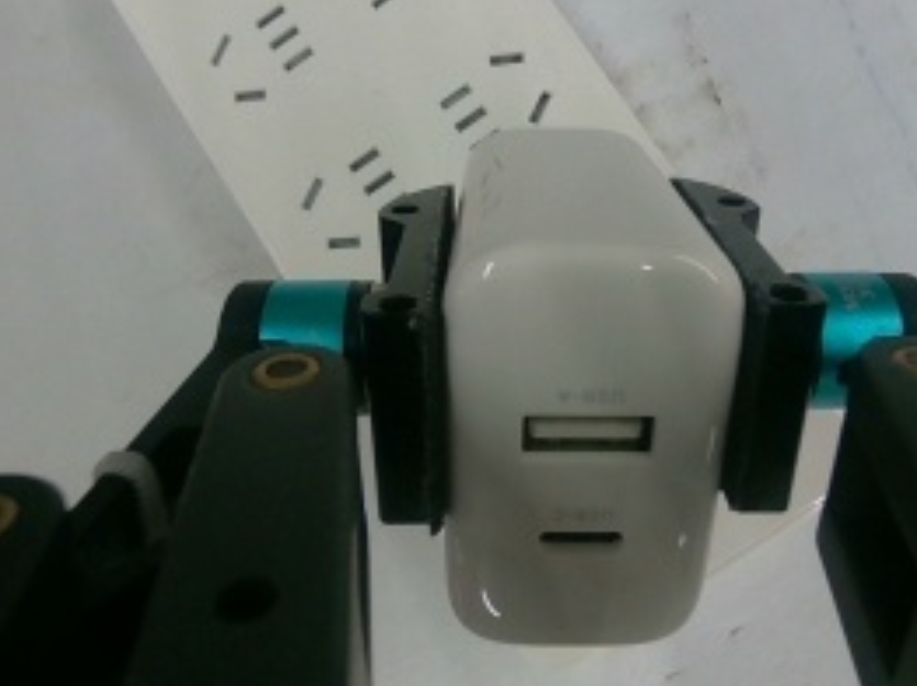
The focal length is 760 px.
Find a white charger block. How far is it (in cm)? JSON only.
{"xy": [596, 288], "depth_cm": 8.0}
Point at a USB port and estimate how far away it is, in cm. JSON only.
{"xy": [547, 432], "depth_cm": 8.6}
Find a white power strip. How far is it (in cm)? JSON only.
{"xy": [355, 33], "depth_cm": 17.6}
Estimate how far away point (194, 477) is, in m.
0.062
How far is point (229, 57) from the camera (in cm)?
17.9
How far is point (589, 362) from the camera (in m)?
0.083
